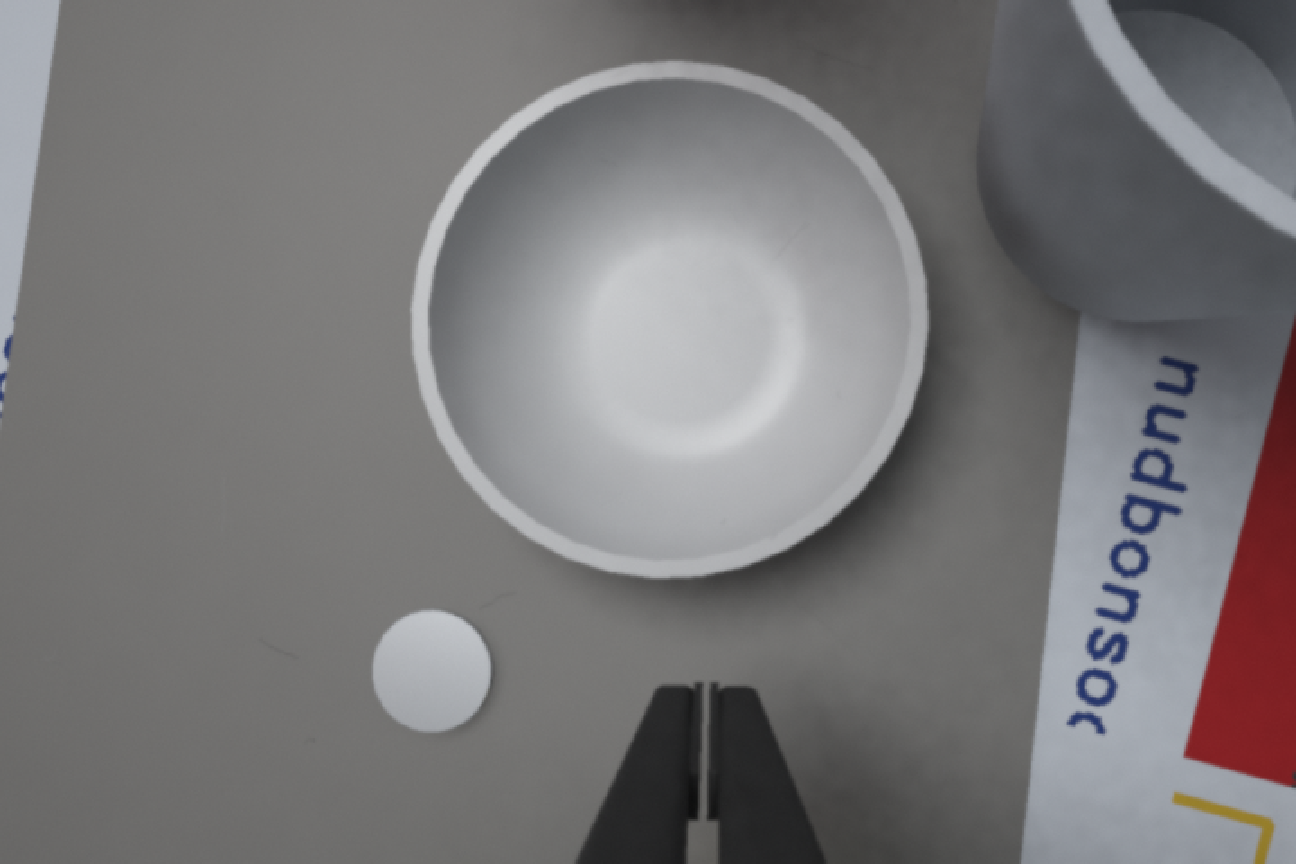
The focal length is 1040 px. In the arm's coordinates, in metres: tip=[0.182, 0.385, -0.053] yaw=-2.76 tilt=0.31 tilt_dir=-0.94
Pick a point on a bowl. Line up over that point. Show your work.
Bowl: pixel (670, 319)
Where the gripper would land: (724, 656)
Gap right in the image ≈ -0.011 m
Gap up in the image ≈ 0.066 m
Image right, in the arm's axes = (cos(yaw), sin(yaw)) = (cos(-2.76), sin(-2.76)) = (-0.928, -0.372)
Image up, in the arm's axes = (-sin(yaw), cos(yaw)) = (0.372, -0.928)
Move = gap right × image right + gap up × image up = -0.011 × (-0.928, -0.372) + 0.066 × (0.372, -0.928) = (0.035, -0.057) m
Target = tip + move = (0.182, 0.385) + (0.035, -0.057) = (0.217, 0.328) m
Length of the move = √(0.035² + (-0.057)²) = 0.067 m
Lined up before the move (within 0.02 m)? 0.067 ≥ 0.02, so no
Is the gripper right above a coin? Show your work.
Coin: pixel (432, 670)
Where the gripper would land: (724, 656)
Gap right in the image ≈ -0.058 m
Gap up in the image ≈ -0.004 m
Image right, in the arm's axes = (cos(yaw), sin(yaw)) = (cos(-2.76), sin(-2.76)) = (-0.928, -0.372)
Image up, in the arm's axes = (-sin(yaw), cos(yaw)) = (0.372, -0.928)
Move = gap right × image right + gap up × image up = -0.058 × (-0.928, -0.372) + (-0.004) × (0.372, -0.928) = (0.052, 0.025) m
Target = tip + move = (0.182, 0.385) + (0.052, 0.025) = (0.234, 0.410) m
Length of the move = √(0.052² + 0.025²) = 0.058 m
Lined up (within 0.02 m)? 0.058 ≥ 0.02, so no
